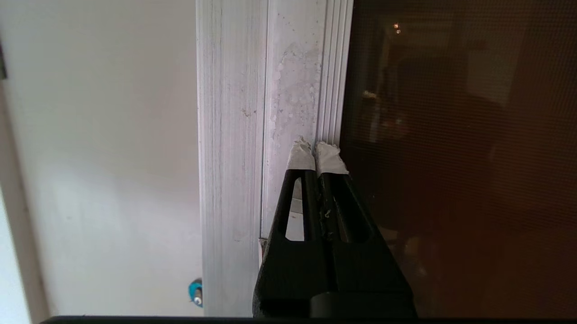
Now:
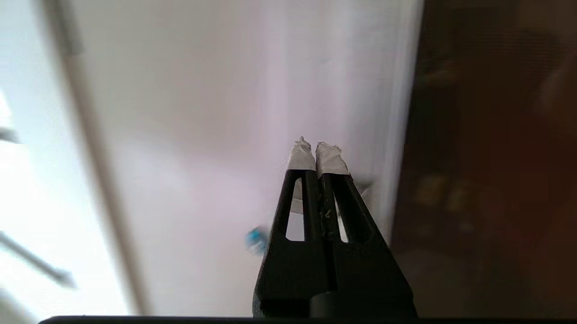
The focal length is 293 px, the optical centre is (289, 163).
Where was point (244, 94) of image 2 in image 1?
[174, 125]
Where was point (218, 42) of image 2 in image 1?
[145, 68]
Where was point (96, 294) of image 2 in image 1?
out of view
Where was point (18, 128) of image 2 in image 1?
out of view
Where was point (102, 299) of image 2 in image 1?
out of view
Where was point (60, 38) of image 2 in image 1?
out of view
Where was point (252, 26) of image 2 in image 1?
[182, 54]
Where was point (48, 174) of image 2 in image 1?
out of view
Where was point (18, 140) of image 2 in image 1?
out of view
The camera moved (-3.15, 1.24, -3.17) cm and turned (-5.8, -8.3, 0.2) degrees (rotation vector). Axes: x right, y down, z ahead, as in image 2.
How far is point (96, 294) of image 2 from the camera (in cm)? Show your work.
Match in image 1: out of view, so can't triangulate
Depth by eye ~ 88.0 cm
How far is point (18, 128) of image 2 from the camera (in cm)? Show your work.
Match in image 1: out of view, so can't triangulate
Depth by eye ~ 72.7 cm
